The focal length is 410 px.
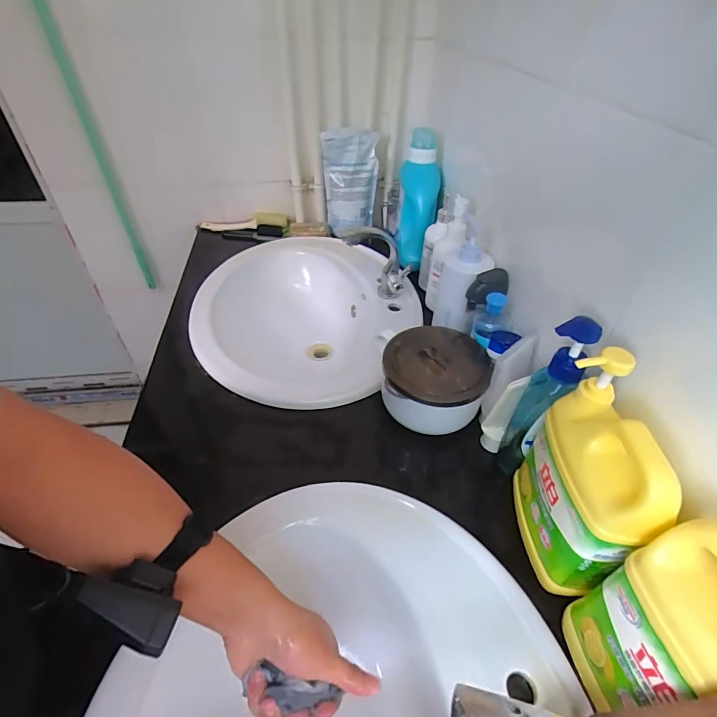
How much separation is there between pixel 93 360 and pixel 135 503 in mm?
1498

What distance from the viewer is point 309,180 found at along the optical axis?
1060 mm

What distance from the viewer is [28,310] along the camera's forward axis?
139.5cm

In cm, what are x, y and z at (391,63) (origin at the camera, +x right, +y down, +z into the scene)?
(7.2, -63.7, 89.0)

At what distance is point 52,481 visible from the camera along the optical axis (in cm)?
29.3

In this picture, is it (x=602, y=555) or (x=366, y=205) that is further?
(x=366, y=205)

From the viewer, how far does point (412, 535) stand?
0.500 meters

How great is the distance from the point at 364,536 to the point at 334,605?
0.280 feet

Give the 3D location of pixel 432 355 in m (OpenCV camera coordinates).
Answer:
(0.108, -0.005, 0.597)

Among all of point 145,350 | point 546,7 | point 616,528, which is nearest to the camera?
point 616,528

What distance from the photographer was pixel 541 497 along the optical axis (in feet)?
1.444

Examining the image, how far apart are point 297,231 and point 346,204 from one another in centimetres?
14.5

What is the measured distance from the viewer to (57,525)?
29.9 centimetres

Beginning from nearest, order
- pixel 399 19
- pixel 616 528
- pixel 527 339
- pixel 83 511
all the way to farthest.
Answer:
pixel 83 511, pixel 616 528, pixel 527 339, pixel 399 19

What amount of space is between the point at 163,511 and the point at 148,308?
4.079 feet

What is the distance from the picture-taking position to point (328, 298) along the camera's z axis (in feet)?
3.045

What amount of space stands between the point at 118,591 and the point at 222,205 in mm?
1063

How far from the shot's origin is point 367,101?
104.7 centimetres

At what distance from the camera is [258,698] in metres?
0.344

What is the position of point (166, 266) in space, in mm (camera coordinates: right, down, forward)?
(-546, -261, 1167)

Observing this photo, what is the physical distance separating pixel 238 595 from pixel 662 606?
0.330 m

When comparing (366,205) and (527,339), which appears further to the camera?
(366,205)

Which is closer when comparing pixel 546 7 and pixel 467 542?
pixel 467 542
